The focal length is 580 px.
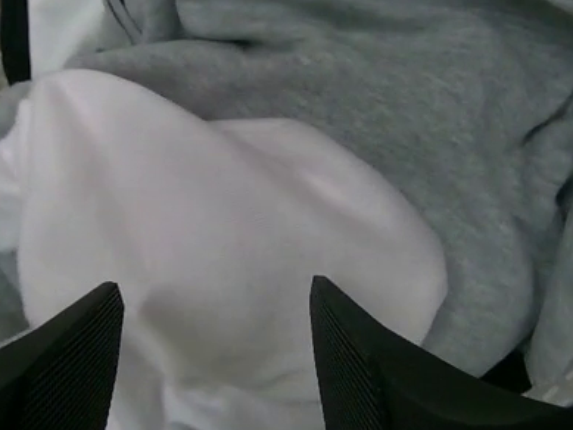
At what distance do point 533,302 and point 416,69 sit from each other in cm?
8.3

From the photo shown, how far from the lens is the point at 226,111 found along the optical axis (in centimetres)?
19.0

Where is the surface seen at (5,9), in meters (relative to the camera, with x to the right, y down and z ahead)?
(-0.140, -0.103, 0.276)

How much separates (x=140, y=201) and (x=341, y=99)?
0.223 feet

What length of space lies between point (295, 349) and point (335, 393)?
0.07 metres

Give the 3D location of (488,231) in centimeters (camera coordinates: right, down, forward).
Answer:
(6.0, 0.5, 17.8)

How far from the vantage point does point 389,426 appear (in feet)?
0.25

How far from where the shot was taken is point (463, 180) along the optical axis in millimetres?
174

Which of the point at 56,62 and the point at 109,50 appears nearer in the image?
the point at 109,50

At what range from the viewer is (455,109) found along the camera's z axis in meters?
0.17

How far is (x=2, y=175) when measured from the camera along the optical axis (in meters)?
0.24

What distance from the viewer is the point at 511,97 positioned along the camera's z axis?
166mm

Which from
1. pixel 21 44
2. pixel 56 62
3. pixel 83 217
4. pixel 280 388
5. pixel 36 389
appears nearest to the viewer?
pixel 36 389

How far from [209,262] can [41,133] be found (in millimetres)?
64

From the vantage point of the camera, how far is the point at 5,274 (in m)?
0.24

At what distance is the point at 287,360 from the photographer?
18.3 cm

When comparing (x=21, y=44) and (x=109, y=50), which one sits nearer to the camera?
(x=109, y=50)

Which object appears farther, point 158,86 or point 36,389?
point 158,86

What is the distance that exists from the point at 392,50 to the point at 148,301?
104 millimetres

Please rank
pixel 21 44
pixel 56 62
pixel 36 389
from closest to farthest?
1. pixel 36 389
2. pixel 56 62
3. pixel 21 44

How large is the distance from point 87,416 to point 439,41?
13.4 cm

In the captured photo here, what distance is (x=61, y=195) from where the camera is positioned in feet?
0.55

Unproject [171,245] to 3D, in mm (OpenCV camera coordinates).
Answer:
(-34, 9, 171)
